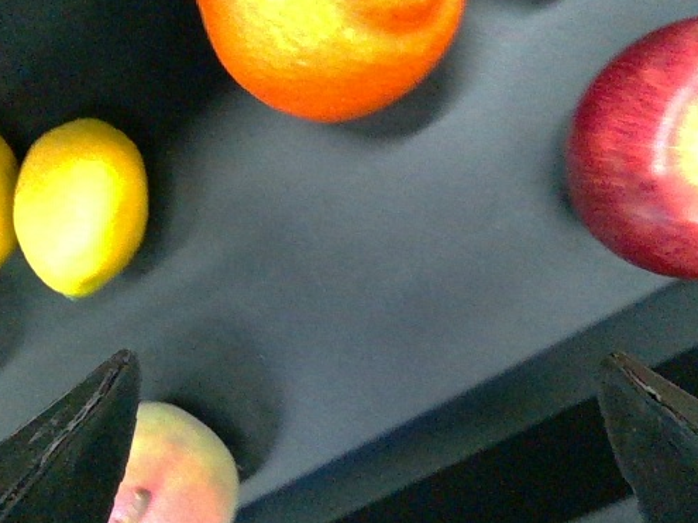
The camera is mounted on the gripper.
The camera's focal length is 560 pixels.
So if I just push forward from here, do I pass within 3 centimetres of the orange at (x=333, y=2)?
no
If we only count the gripper's forward direction, how far is the orange at (x=333, y=2) from the fingertips in centimetres?
9.4 centimetres
